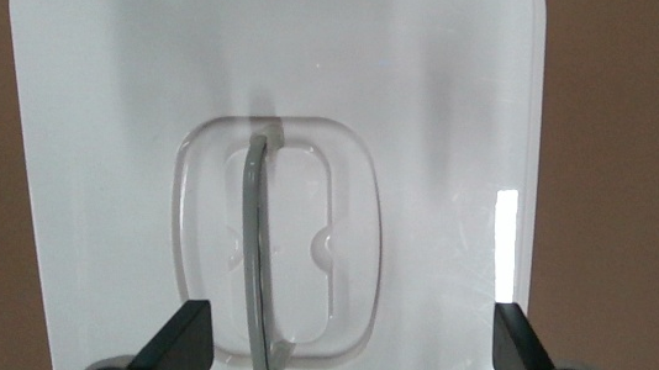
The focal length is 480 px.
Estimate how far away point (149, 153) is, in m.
0.22
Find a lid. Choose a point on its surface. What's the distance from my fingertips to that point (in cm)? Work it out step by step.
Where the fingertips would meet: at (352, 327), depth: about 16.4 cm
Lid: at (453, 68), depth: about 20.4 cm
Forward = object depth - fingertip depth = 20.4 - 16.4 = 4.0 cm
Right of the fingertips: about 4.0 cm
Down from the fingertips: about -9.6 cm
Straight-line distance = sqrt(forward^2 + right^2 + down^2) = sqrt(4.0^2 + 4.0^2 + (-9.6)^2) = 11.1 cm
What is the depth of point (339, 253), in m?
0.23
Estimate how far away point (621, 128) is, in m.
0.36
